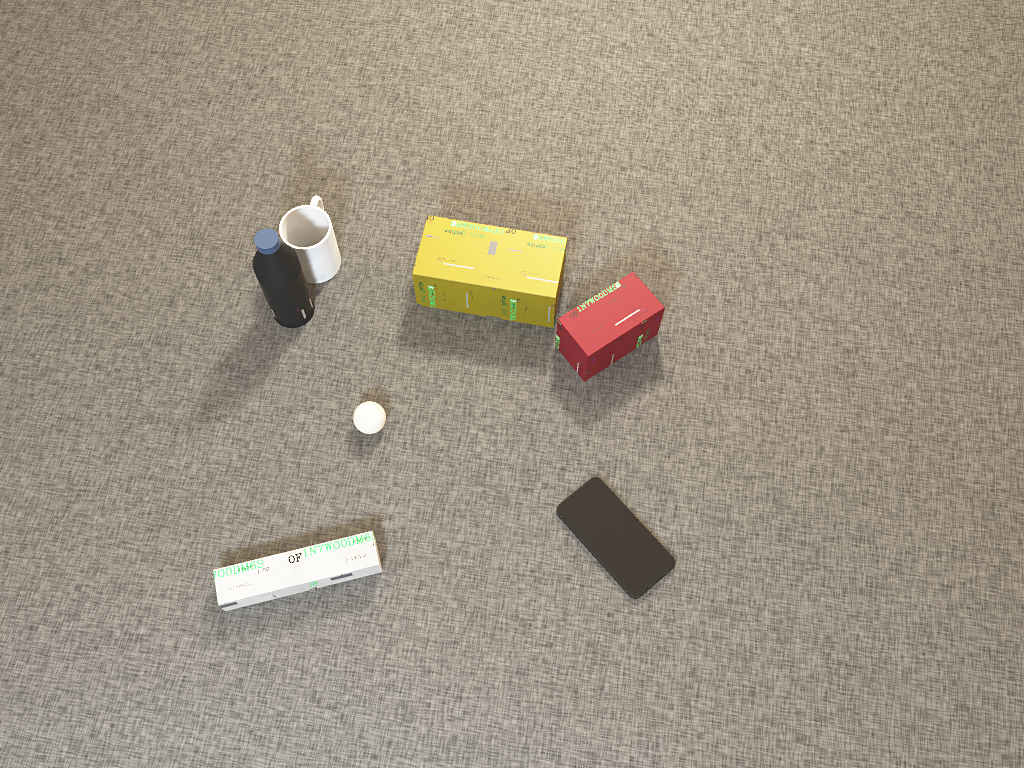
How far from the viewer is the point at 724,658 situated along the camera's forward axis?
128.6cm

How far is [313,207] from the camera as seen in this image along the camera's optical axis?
1447 millimetres

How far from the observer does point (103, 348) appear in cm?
145.8

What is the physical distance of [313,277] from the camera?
1487mm

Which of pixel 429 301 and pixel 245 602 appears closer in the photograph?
pixel 245 602

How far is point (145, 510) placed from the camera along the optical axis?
4.468 feet

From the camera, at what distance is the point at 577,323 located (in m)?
1.387

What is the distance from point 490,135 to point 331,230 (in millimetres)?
323

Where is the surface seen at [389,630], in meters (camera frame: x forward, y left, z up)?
(1.299, 0.151, -0.303)

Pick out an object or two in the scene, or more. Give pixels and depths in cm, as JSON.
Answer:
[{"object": "box", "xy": [608, 326], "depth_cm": 138.6}, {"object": "phone", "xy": [615, 537], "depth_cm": 134.1}]

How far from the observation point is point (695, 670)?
50.41 inches

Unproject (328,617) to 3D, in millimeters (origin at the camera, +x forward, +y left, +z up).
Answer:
(1306, 227, -289)

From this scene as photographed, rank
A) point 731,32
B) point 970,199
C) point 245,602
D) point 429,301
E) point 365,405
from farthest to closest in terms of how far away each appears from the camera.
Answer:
point 731,32
point 970,199
point 429,301
point 365,405
point 245,602

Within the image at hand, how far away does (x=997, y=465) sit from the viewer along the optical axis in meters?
1.391

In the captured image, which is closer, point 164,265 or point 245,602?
point 245,602

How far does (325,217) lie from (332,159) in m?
0.179

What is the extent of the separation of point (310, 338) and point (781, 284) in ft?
2.195

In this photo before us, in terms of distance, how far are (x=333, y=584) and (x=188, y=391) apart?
341 mm
